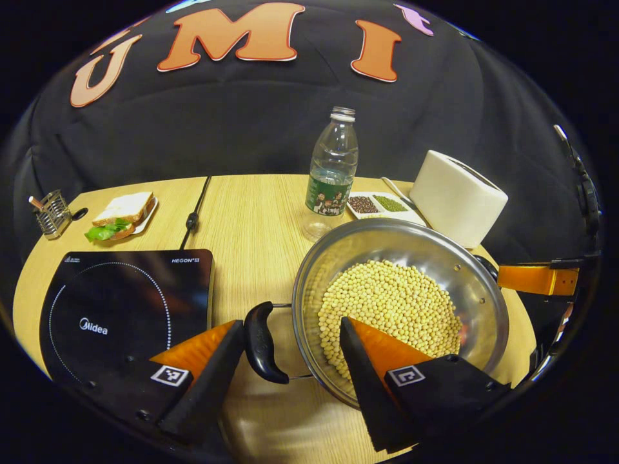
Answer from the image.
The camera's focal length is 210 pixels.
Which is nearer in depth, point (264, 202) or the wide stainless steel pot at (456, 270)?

the wide stainless steel pot at (456, 270)

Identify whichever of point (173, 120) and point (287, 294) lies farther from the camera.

point (173, 120)

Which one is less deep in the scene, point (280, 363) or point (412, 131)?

point (280, 363)

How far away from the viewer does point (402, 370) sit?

approx. 3 inches

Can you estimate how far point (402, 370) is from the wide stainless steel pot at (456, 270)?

approx. 10 inches

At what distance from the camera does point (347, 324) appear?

approx. 6 inches

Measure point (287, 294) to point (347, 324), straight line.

approx. 5 inches

